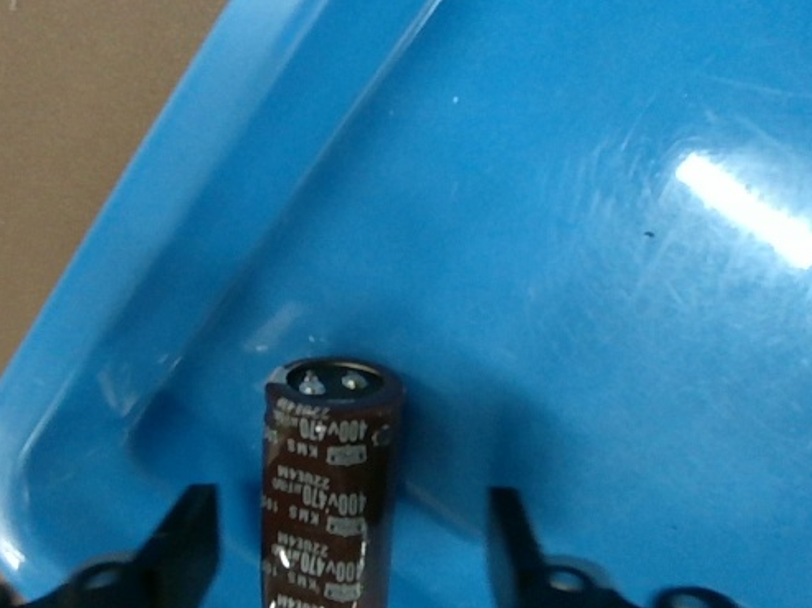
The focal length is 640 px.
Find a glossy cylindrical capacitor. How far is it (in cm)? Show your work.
Location: (332, 409)
Edges: (262, 505), (390, 510)
Size in the image = √((390 - 262)² + (510 - 505)²) = 128 px
True size ≈ 2.7 cm
Depth = focal length · true size / size in the image = 640 · 2.7 / 128 = 13.5 cm
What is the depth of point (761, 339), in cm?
13.6
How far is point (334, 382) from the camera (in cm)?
13.7
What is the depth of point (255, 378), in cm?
15.5
